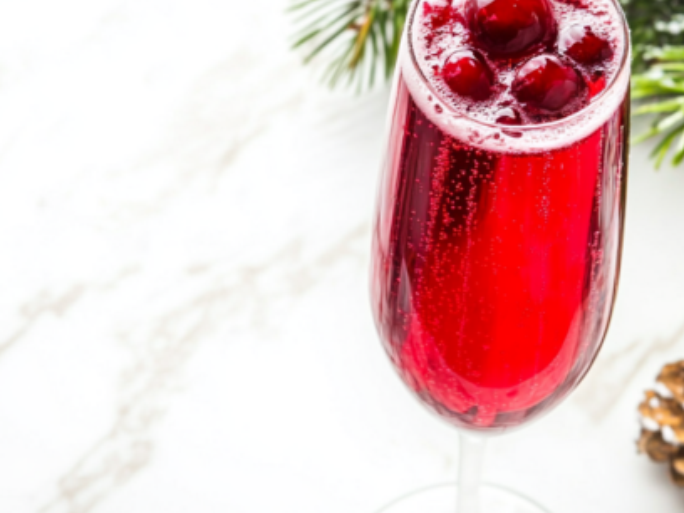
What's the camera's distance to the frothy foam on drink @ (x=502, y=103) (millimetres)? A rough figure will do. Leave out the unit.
360
